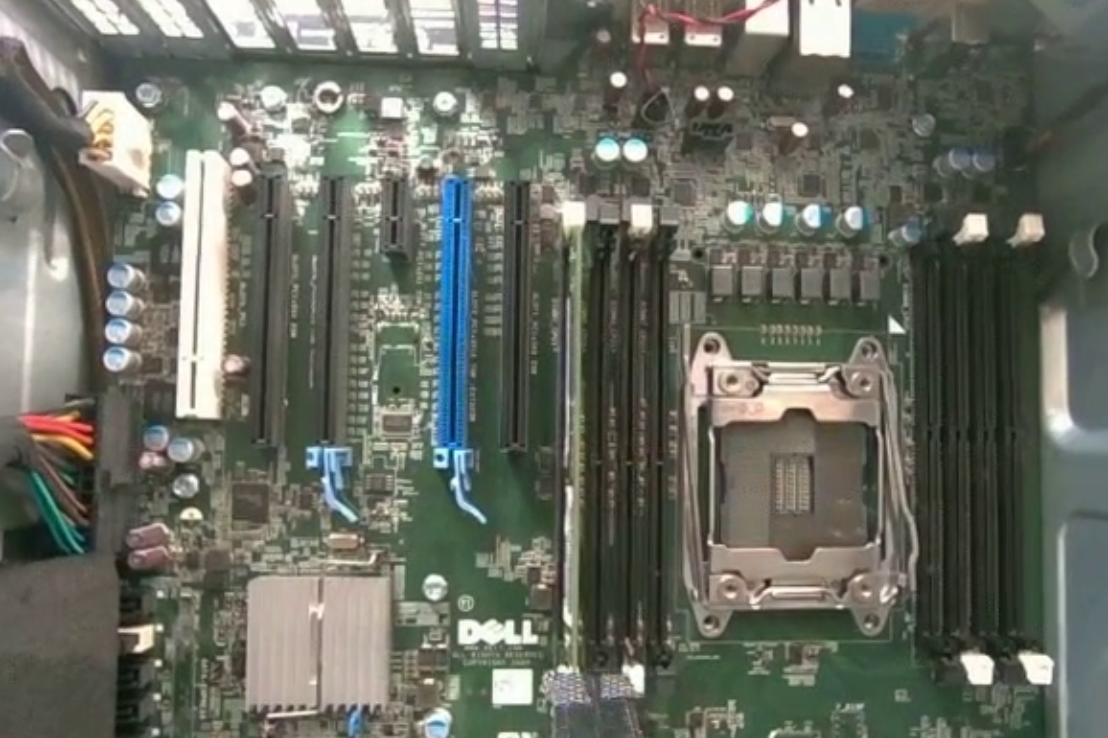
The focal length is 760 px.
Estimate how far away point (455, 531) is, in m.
0.254
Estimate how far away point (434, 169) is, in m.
0.259
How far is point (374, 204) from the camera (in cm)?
25.8
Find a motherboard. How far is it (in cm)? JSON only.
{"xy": [545, 388], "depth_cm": 25.8}
